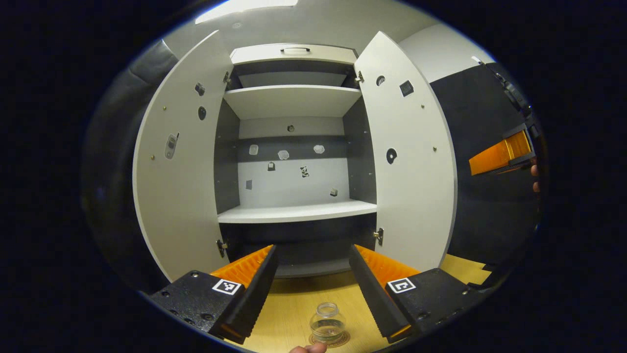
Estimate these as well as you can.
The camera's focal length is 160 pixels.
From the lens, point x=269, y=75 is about 0.504 m away.
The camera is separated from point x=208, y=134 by 0.325 m.
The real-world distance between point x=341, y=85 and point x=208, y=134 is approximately 0.630 m.
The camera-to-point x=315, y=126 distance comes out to 0.677 m.
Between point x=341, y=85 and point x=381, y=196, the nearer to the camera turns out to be point x=381, y=196.
